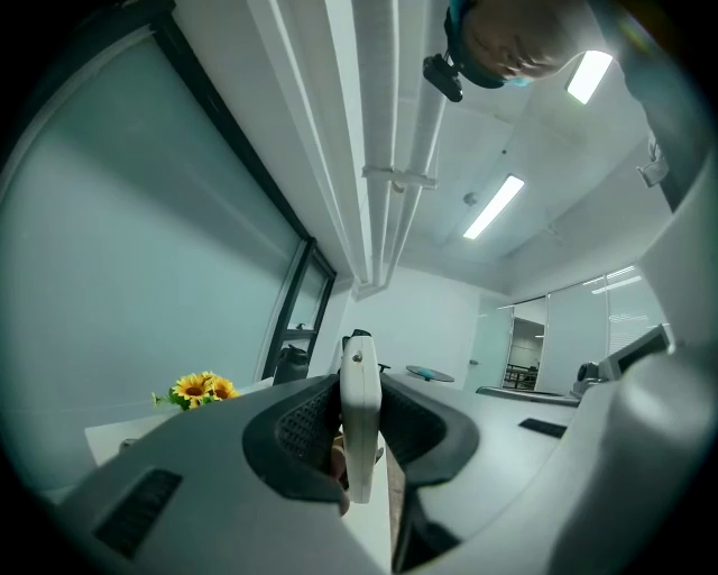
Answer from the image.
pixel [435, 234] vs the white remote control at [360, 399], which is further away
Pixel [435, 234]
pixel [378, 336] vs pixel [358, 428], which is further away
Pixel [378, 336]
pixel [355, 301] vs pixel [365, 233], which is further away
Pixel [355, 301]
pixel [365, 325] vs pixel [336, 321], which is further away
Pixel [365, 325]
